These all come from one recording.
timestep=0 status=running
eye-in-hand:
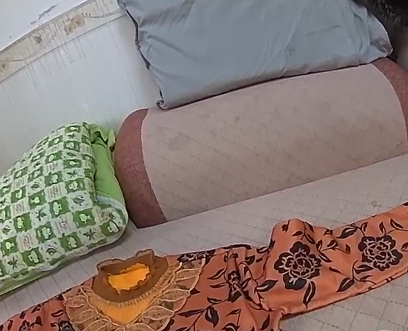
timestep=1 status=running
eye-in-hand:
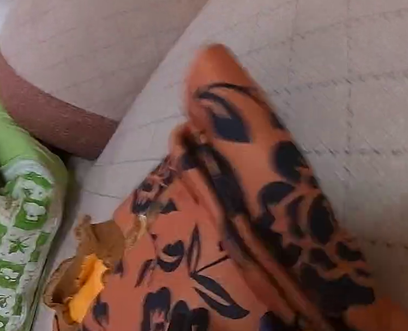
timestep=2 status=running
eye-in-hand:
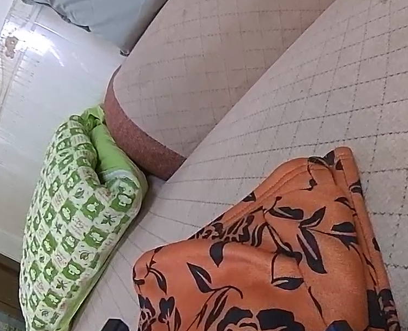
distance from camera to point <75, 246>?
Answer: roughly 61.1 cm
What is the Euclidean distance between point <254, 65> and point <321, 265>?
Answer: roughly 46.7 cm
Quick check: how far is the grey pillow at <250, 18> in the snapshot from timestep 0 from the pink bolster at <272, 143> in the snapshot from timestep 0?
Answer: roughly 33.5 cm
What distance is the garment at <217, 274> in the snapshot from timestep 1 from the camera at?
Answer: roughly 13.2 cm
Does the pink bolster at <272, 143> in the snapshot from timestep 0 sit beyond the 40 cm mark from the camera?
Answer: yes
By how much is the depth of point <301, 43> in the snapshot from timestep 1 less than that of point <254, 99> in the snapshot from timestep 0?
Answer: 61.4 cm
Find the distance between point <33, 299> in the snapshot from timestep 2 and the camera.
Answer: roughly 64.3 cm
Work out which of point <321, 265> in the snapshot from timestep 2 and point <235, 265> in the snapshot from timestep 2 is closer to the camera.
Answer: point <321, 265> in the snapshot from timestep 2
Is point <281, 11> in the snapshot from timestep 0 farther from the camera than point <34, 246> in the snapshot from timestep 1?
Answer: yes
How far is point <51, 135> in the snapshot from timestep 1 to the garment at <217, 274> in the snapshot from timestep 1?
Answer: roughly 35.7 cm
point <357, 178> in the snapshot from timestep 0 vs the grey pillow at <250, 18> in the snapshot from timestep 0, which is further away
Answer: the grey pillow at <250, 18> in the snapshot from timestep 0
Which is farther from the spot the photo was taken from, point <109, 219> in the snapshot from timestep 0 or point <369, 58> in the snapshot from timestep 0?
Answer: point <369, 58> in the snapshot from timestep 0
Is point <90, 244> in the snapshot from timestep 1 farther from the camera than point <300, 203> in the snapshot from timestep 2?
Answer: yes
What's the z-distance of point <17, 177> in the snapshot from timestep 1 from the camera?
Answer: roughly 35.4 cm
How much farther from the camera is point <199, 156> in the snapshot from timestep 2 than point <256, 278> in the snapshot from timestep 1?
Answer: 45.3 cm
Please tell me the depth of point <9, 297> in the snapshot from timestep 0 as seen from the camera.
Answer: roughly 64.5 cm
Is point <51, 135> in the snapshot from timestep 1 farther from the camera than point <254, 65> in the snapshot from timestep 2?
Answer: no
